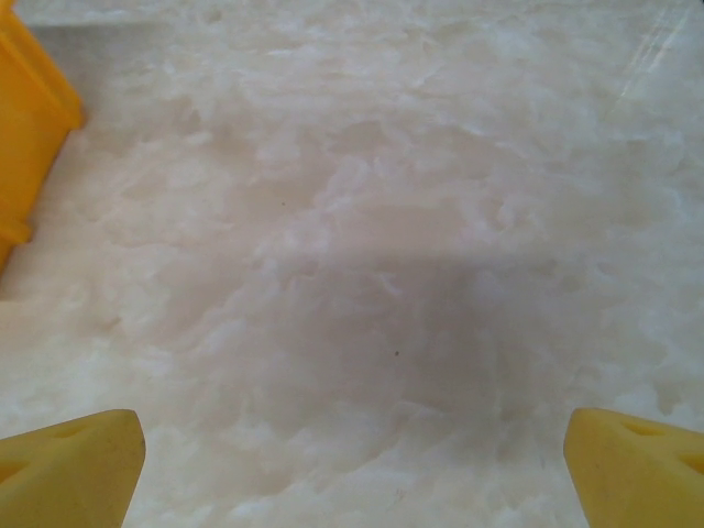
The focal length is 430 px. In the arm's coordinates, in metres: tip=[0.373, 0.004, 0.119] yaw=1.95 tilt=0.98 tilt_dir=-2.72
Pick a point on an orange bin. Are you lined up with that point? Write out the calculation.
Orange bin: at (40, 105)
Where the gripper would land if lowered straight down: (370, 474)
Gap right in the image ≈ -0.192 m
Gap up in the image ≈ 0.200 m
Image right, in the arm's axes = (cos(yaw), sin(yaw)) = (cos(1.95), sin(1.95)) = (-0.370, 0.929)
Image up, in the arm's axes = (-sin(yaw), cos(yaw)) = (-0.929, -0.370)
Move = gap right × image right + gap up × image up = -0.192 × (-0.370, 0.929) + 0.200 × (-0.929, -0.370) = (-0.115, -0.252) m
Target = tip + move = (0.373, 0.004) + (-0.115, -0.252) = (0.258, -0.248) m
Length of the move = √((-0.115)² + (-0.252)²) = 0.277 m
Lined up (within 0.02 m)? 0.277 ≥ 0.02, so no
